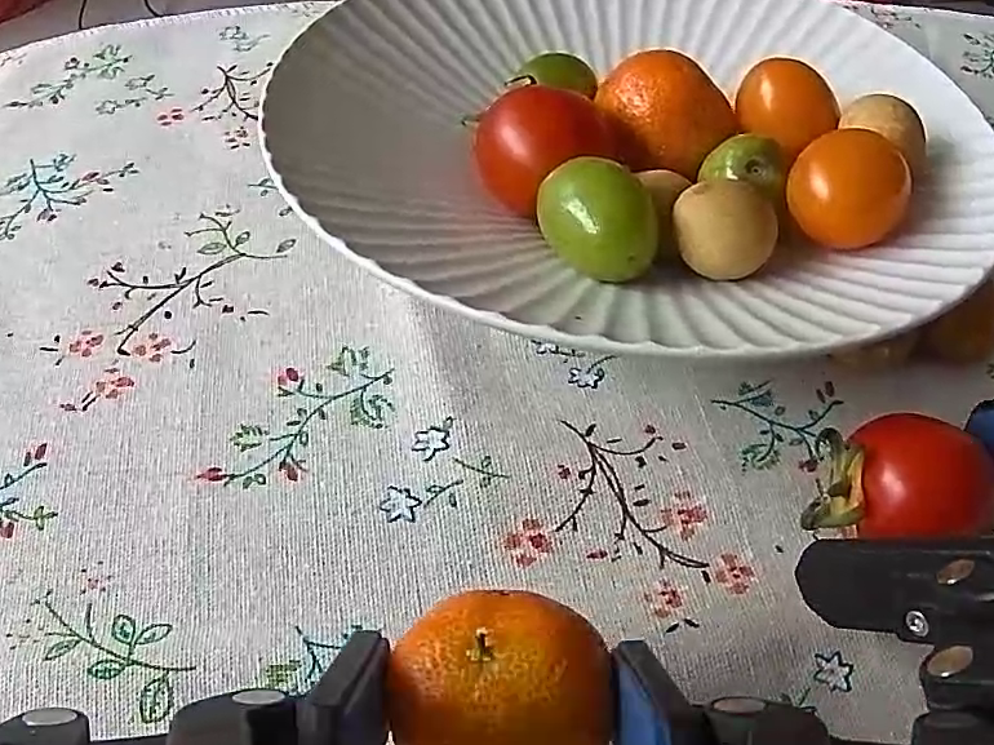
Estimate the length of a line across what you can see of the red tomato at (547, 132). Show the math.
Physical size ≈ 3.6 cm
Edge pixels: (482, 181), (591, 101)
Size in pixels = √((591 − 482)² + (181 − 101)²) = 135 px
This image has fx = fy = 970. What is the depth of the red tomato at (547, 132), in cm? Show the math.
Depth = focal length × physical size ÷ size in pixels = 970 × 3.6 ÷ 135 = 25.9 cm
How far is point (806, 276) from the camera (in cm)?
22.6
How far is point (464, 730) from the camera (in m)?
0.133
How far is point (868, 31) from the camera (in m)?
0.286
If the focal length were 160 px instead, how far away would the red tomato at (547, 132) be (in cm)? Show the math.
Depth = focal length × physical size ÷ size in pixels = 160 × 3.6 ÷ 135 = 4.3 cm
